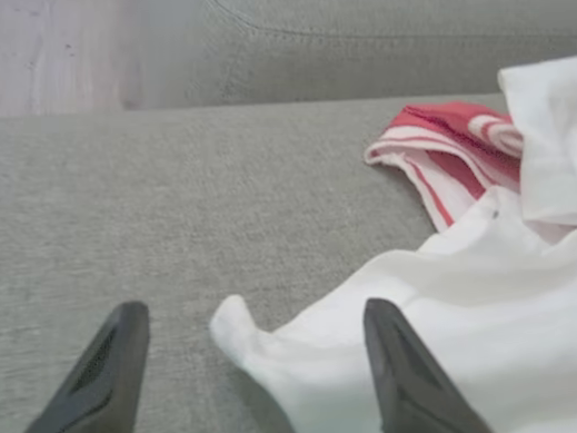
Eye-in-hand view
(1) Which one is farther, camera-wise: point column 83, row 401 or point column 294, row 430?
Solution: point column 294, row 430
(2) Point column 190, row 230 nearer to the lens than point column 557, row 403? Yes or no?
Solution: no
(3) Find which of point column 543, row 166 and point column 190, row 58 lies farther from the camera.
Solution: point column 190, row 58
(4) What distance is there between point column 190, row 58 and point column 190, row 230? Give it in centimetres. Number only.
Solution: 28
